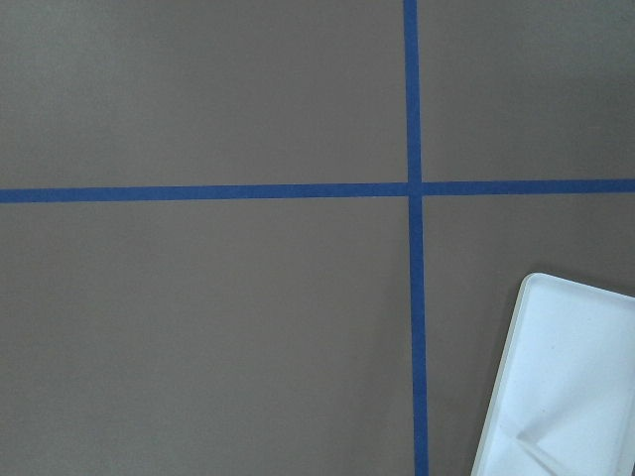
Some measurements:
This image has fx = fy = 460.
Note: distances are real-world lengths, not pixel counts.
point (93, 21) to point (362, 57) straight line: 20.0 cm.
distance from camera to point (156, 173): 33.6 cm.
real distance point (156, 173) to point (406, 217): 18.4 cm.
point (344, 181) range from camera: 33.5 cm.
